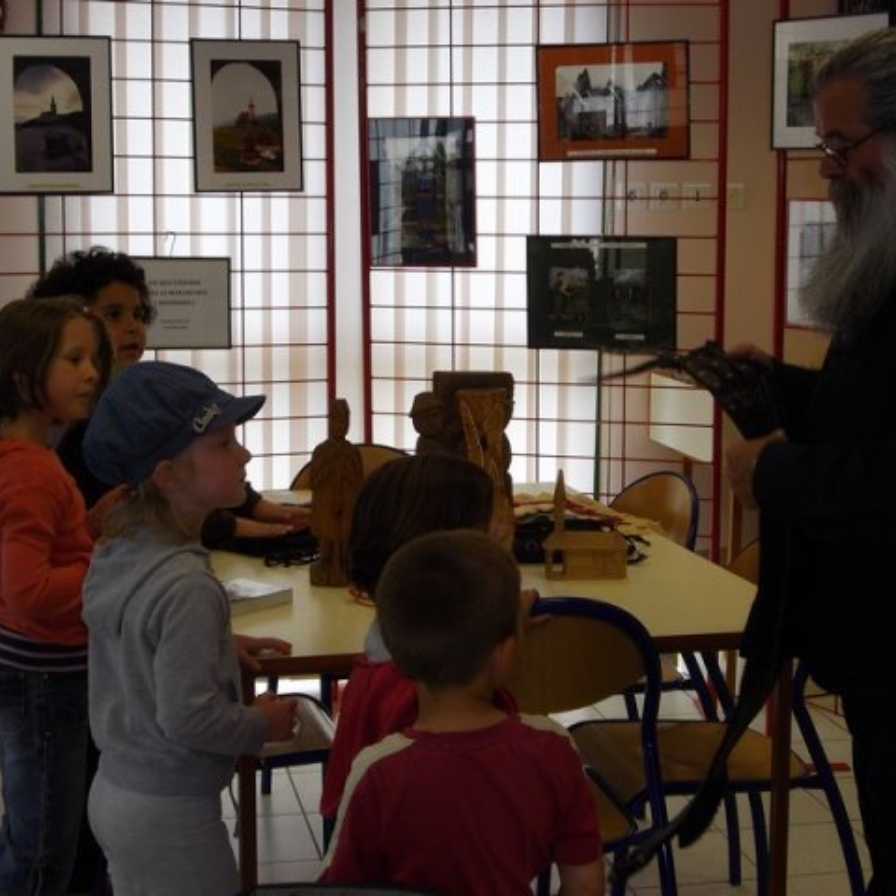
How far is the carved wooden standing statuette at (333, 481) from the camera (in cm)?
302.9
